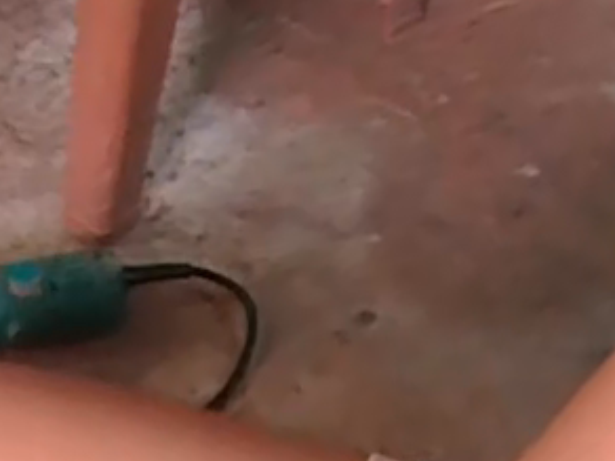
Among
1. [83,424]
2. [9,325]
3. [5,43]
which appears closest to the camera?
[83,424]

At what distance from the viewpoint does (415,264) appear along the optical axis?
828mm

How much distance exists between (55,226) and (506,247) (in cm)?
30.1

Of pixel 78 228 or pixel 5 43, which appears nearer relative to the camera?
pixel 78 228

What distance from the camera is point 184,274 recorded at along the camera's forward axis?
741 millimetres

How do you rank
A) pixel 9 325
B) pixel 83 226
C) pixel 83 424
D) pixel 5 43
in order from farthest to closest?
pixel 5 43 > pixel 83 226 > pixel 9 325 > pixel 83 424

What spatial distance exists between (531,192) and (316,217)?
0.522 ft

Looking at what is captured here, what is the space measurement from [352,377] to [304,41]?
1.032 ft

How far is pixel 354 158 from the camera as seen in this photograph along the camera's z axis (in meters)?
0.867

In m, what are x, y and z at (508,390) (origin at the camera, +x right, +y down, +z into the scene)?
(0.116, 0.095, 0.754)

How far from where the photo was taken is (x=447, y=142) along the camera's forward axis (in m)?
0.920

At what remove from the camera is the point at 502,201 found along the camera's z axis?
2.919ft

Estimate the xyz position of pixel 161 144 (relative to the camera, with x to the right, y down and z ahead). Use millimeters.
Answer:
(-102, -61, 864)

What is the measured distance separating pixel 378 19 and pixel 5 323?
432 millimetres

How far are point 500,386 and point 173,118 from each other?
0.293 m

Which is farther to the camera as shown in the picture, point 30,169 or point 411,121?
point 411,121

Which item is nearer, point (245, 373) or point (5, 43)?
point (245, 373)

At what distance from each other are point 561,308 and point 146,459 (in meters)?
0.422

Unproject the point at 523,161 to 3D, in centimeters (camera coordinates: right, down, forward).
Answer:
(14.8, -4.7, 91.2)

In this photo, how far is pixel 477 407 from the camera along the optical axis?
740 millimetres

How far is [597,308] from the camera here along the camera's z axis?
0.817m

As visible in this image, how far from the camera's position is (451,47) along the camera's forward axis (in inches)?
38.76

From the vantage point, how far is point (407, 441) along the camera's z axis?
725 millimetres
